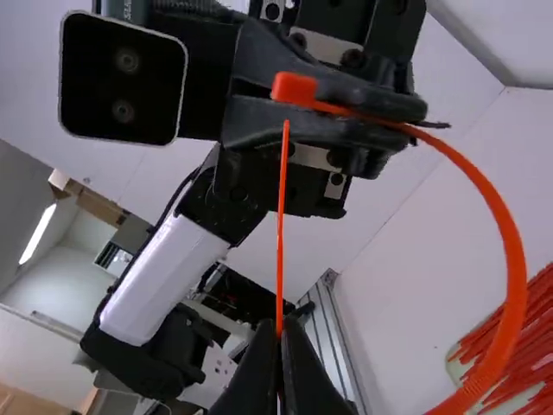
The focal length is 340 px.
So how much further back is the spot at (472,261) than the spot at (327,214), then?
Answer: around 17.6 inches
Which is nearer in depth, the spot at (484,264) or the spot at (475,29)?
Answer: the spot at (484,264)
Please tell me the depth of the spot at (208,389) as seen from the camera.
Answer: around 15.7 inches
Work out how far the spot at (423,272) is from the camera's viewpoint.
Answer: around 27.5 inches
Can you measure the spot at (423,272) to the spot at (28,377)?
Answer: around 151.5 inches
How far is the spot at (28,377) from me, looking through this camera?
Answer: around 123.3 inches
